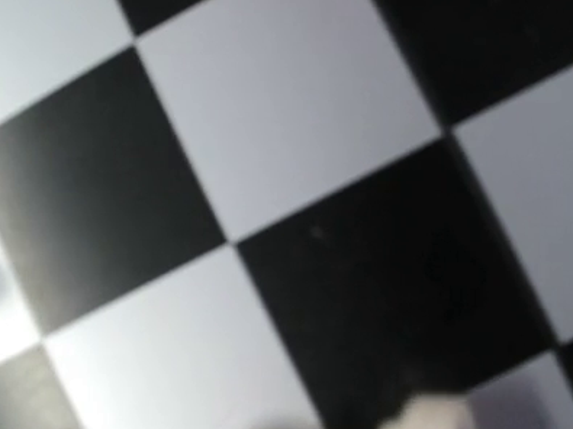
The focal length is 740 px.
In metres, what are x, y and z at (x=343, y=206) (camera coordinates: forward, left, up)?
(0.097, -0.007, 0.001)

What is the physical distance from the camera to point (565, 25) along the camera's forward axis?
0.300 feet

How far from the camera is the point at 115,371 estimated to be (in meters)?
0.102

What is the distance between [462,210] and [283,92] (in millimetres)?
28

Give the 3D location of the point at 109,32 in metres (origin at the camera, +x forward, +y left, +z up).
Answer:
(0.102, 0.025, 0.026)

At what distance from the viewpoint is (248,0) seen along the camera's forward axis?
0.099 m

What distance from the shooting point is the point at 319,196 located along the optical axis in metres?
0.097

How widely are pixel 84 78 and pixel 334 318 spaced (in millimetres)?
48

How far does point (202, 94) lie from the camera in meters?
0.100

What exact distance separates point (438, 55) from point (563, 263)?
32 mm

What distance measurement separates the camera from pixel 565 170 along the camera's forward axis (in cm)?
9.2

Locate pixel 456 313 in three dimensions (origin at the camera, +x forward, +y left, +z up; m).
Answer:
(0.094, -0.022, -0.013)

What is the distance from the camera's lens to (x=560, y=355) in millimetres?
92

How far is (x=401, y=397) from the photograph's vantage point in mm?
95

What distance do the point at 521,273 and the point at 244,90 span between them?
0.044 meters

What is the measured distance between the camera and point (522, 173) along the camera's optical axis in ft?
0.303
